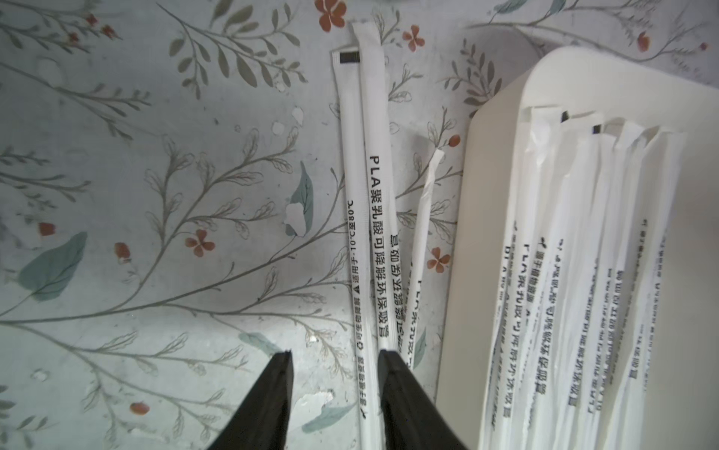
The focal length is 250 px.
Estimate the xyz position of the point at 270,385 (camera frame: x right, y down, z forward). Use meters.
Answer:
(-0.021, 0.046, 0.076)

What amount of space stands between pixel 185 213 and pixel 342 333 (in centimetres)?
9.3

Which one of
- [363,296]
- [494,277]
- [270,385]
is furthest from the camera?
[363,296]

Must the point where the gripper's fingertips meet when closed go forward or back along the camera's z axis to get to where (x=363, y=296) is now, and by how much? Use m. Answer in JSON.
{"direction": "forward", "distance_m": 0.035}

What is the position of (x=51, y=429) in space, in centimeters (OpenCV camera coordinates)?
(-12.9, 8.6, 11.1)

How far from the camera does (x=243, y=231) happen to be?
0.391 feet

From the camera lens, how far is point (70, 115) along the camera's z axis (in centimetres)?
10.3

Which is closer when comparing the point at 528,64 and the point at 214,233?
the point at 214,233

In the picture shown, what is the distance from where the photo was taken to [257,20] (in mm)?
113

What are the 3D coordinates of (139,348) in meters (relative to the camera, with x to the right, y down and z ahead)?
(-0.092, 0.054, 0.115)

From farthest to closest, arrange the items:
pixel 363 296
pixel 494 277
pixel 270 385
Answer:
pixel 363 296 > pixel 494 277 > pixel 270 385

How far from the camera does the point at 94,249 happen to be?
109mm

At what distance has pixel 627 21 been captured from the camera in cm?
14.8

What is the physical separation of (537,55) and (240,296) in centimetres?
19.9

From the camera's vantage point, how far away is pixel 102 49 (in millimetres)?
104

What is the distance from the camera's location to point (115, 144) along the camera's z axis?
0.352 feet

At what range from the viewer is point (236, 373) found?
123mm

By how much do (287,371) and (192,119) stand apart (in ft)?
0.346

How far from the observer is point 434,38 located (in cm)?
12.8

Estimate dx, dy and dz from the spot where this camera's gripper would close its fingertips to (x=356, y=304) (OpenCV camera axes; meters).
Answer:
(0.007, -0.011, 0.035)

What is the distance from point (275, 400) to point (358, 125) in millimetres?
110

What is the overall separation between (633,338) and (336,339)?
0.196 meters

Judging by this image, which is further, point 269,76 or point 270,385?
point 269,76

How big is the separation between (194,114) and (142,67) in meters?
0.027

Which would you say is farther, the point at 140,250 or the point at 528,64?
the point at 528,64

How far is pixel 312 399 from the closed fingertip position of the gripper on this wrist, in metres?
0.053

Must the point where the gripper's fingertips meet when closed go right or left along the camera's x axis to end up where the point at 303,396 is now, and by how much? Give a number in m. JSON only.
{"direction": "left", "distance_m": 0.020}
